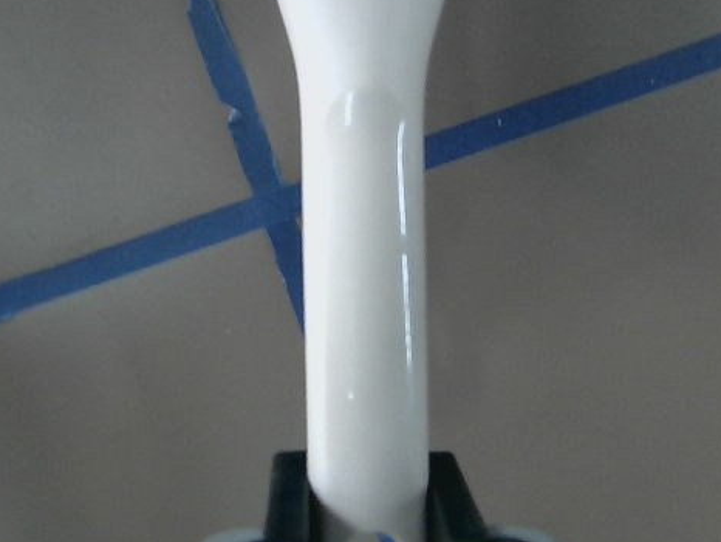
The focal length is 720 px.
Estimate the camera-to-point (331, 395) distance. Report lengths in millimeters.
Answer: 141 mm
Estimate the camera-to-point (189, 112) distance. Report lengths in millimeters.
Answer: 199 mm
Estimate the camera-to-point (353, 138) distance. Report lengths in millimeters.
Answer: 135 mm
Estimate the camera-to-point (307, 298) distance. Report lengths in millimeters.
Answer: 147 mm
